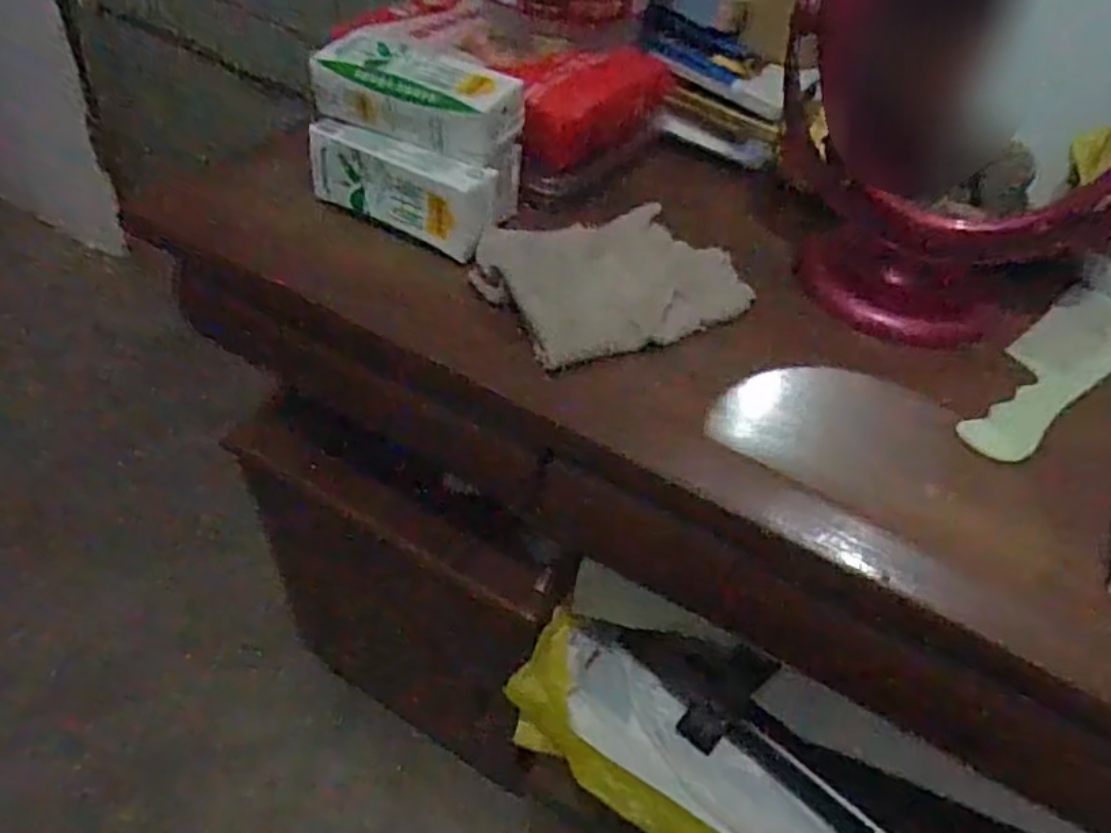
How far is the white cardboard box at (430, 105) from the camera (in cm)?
48.8
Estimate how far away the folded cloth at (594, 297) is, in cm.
47.6
